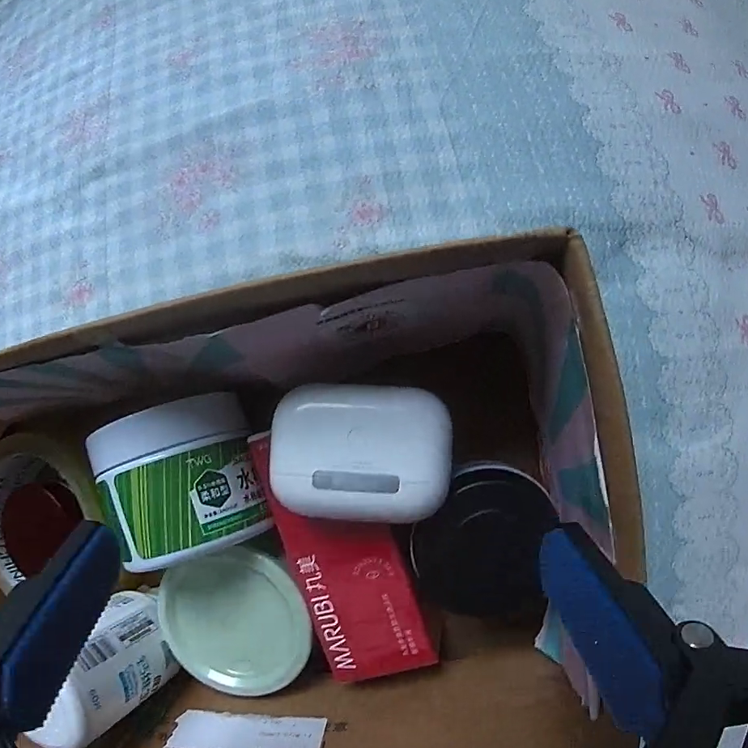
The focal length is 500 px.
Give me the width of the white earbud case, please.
0.057 meters.
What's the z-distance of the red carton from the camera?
0.168 meters.
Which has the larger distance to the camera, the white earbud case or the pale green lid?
The pale green lid.
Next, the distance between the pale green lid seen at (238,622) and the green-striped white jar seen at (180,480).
0.064 meters.
